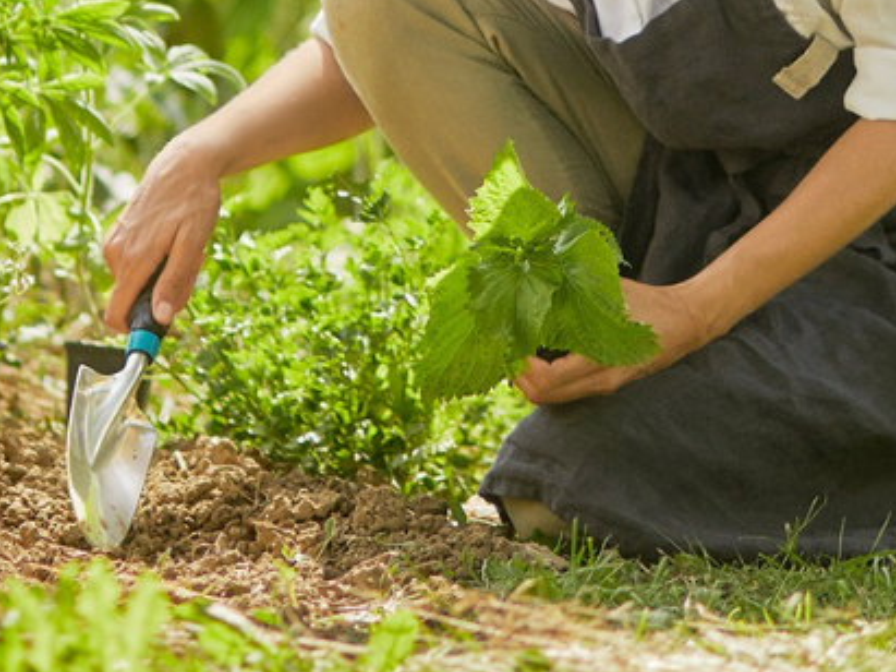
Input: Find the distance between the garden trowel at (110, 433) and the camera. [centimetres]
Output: Approx. 197.7 cm
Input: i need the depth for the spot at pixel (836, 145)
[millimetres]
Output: Approx. 1913 mm
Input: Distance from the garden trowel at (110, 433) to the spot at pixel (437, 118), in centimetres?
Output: Approx. 36.2 cm
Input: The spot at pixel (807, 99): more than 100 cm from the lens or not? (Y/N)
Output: Y
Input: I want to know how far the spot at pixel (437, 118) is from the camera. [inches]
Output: Approx. 82.6 in
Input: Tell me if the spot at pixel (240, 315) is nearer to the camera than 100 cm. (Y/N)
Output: N
